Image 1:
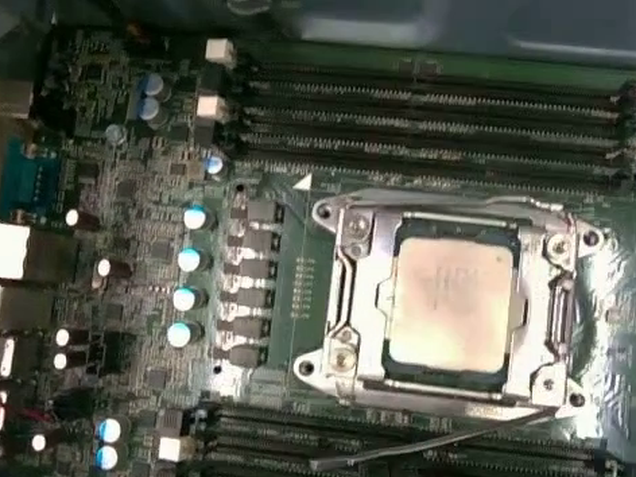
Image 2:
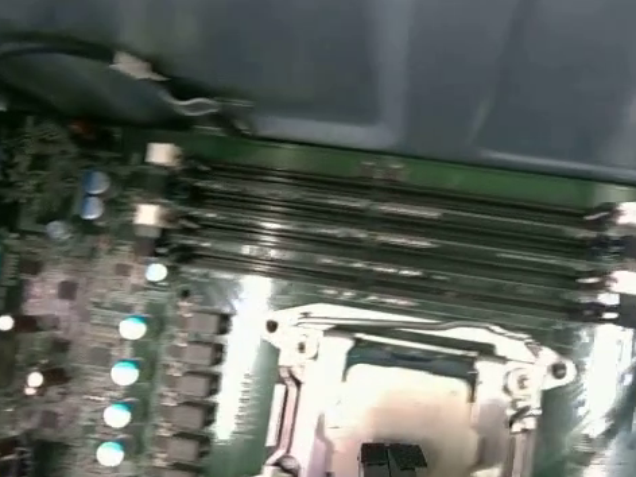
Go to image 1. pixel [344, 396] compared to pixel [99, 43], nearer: pixel [344, 396]
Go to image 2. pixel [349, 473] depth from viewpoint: 164 mm
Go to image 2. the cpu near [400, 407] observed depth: 164 mm
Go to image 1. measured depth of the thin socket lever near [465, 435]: 179 mm
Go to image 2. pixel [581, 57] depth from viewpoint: 105 mm
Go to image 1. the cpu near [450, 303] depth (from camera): 179 mm
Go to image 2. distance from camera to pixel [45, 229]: 200 mm
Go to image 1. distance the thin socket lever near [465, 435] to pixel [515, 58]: 137 mm
